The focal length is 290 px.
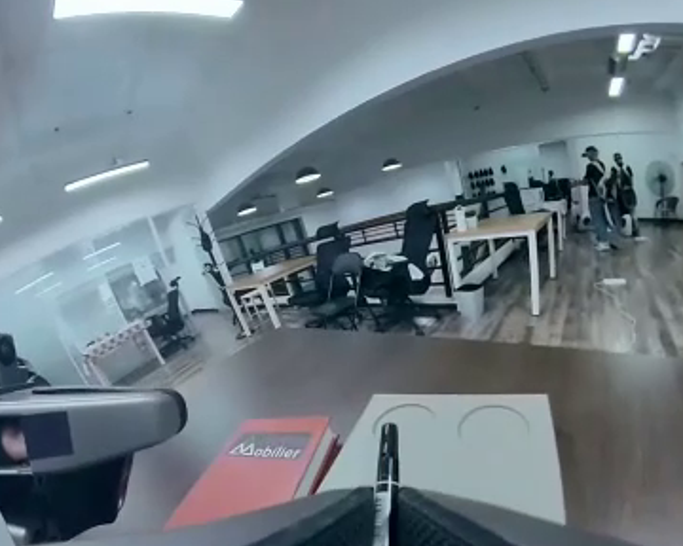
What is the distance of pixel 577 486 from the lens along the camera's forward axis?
0.173m

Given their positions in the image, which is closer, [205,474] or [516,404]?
[516,404]

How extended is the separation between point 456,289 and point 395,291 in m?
0.544

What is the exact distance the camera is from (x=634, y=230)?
3.379 meters

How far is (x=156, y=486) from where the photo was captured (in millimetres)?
372

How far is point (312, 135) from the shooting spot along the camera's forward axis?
3.216m

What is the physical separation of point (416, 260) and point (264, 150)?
8.321 ft

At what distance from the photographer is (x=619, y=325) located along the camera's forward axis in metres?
1.425

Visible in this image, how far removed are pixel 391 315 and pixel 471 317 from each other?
76.8 centimetres

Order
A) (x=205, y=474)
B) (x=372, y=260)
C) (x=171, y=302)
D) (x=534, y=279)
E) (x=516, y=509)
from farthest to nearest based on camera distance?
(x=171, y=302) → (x=372, y=260) → (x=534, y=279) → (x=205, y=474) → (x=516, y=509)

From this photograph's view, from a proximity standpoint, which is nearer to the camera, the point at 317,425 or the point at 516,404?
the point at 516,404

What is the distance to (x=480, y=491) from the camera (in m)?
0.179

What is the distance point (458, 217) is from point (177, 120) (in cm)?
464.8

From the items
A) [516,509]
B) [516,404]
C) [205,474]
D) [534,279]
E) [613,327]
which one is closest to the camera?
[516,509]

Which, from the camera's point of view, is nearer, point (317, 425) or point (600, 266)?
point (317, 425)

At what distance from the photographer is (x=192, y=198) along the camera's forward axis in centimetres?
512.9

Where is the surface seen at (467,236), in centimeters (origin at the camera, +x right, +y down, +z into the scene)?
(98.3, -32.6, 217.6)

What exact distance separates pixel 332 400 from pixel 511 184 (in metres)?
4.218

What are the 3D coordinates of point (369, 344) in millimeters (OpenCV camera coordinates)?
(65, 170, 672)

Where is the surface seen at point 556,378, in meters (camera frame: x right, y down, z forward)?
(0.330, 0.146, 0.341)

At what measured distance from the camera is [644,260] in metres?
2.366

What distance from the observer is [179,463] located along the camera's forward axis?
1.380 ft

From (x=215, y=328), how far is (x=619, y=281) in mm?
5695
